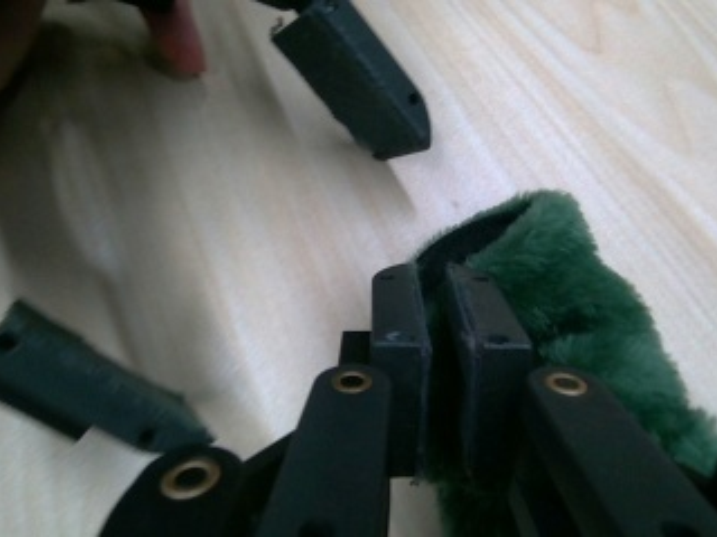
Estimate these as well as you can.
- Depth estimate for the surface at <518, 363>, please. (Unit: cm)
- It's about 6.7 cm away.
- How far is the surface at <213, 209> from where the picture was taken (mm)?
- Roughly 132 mm.
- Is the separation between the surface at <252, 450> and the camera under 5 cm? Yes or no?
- no
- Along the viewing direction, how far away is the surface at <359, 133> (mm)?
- Its depth is about 127 mm.
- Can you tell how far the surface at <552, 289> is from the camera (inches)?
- Somewhere near 3.3 in.
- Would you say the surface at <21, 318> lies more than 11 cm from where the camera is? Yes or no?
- no
